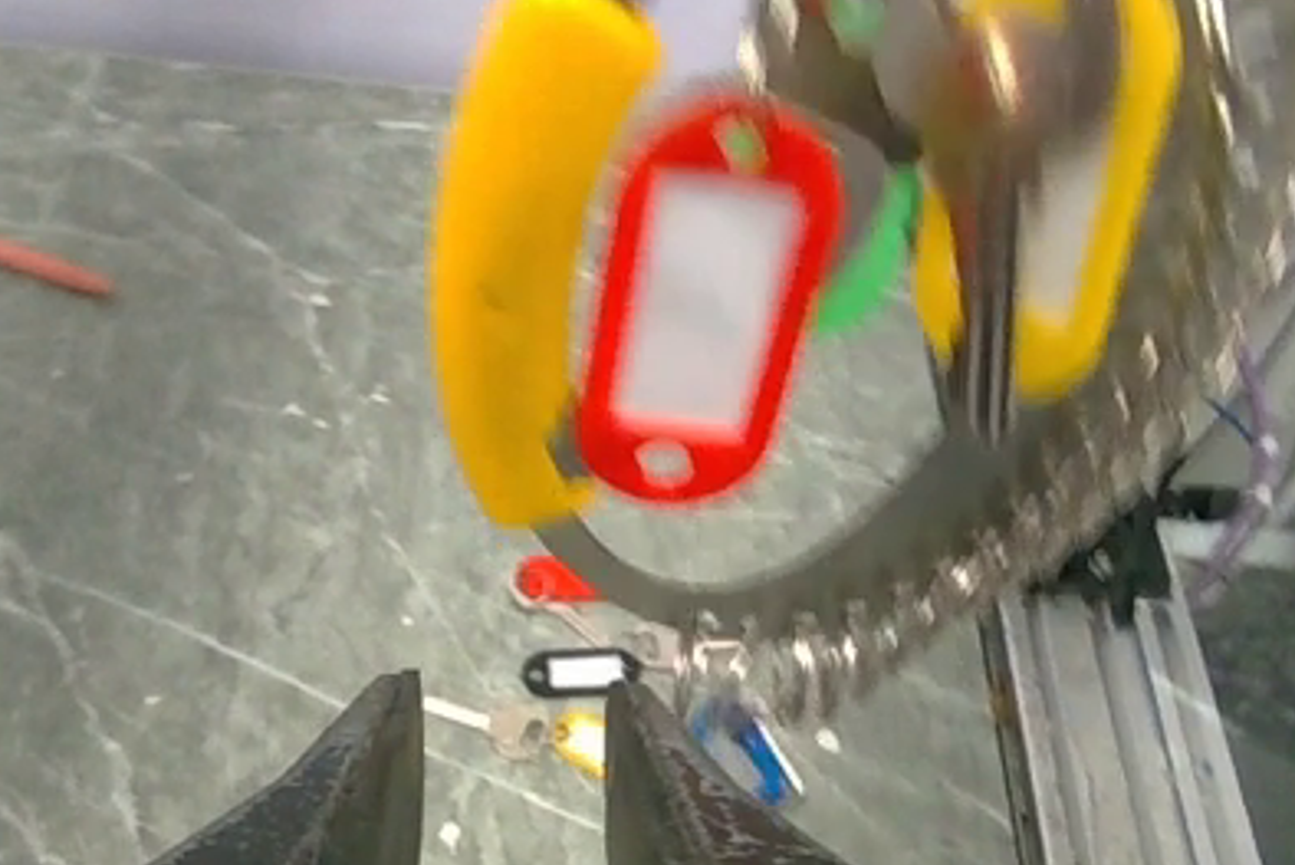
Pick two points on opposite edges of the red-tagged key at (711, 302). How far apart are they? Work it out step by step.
Real size ≈ 2.2 cm
Edge pixels: (606, 268), (802, 332)
Size in pixels = √((802 − 606)² + (332 − 268)²) = 206 px
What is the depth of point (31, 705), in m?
0.509
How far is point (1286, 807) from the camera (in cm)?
90.3
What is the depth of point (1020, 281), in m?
0.129
